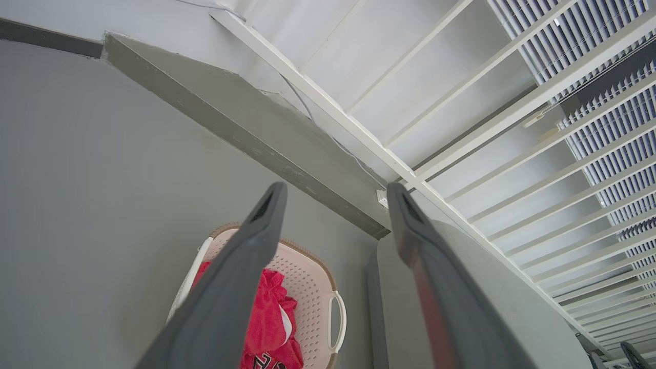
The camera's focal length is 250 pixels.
Can you tell how far the spot at <571, 189> is from the camera in centimeters? No need to be exact. Answer in a sentence.
Answer:
Relative to the camera, the spot at <571, 189> sits at a depth of 102 cm.
What's the difference between how far the spot at <285, 17> is and how far the spot at <387, 299> is from the camera in centimeters? No need to be exact. Answer in a sentence.
Answer:
Relative to the spot at <387, 299>, the spot at <285, 17> is further back by 13 cm.
How far does the camera sit from the spot at <295, 185> in centimeters? No need to be exact. Answer in a sentence.
Answer:
The image puts the spot at <295, 185> at a depth of 83 cm.
Between the spot at <326, 354> and the spot at <395, 333>, which is at greater depth? Answer in a sentence.
Answer:
Out of the spot at <326, 354> and the spot at <395, 333>, the one further from the camera is the spot at <395, 333>.
Tell me how far into the scene the spot at <285, 82> sits, measured from the camera. Measure in centimeters. No need to be exact. Answer in a sentence.
Answer:
From where the picture was taken, the spot at <285, 82> is about 97 cm away.
